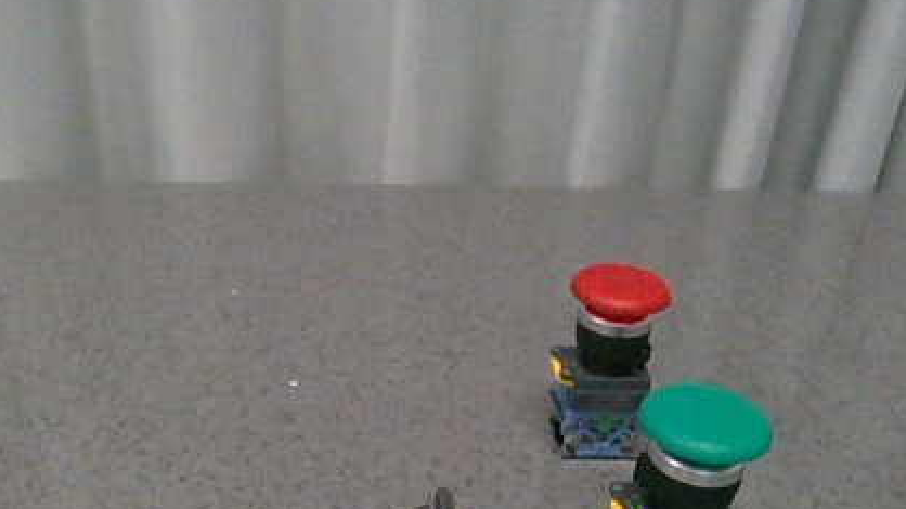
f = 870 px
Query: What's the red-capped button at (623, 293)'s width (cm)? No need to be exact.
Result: 4 cm.
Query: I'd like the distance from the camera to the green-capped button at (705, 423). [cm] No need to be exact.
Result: 26 cm.
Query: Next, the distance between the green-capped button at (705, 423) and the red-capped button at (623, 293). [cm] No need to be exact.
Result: 9 cm.
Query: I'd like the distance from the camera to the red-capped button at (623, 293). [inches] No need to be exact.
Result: 13 in.
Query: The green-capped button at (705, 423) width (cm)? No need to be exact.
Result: 4 cm.
